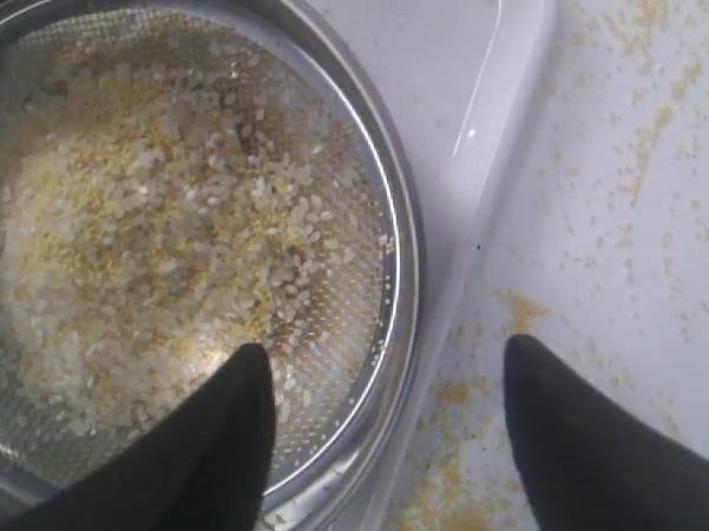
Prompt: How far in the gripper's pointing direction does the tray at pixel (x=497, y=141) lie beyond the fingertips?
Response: 4.6 inches

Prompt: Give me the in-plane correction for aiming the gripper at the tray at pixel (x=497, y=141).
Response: 1.9 inches to the right, 1.5 inches up

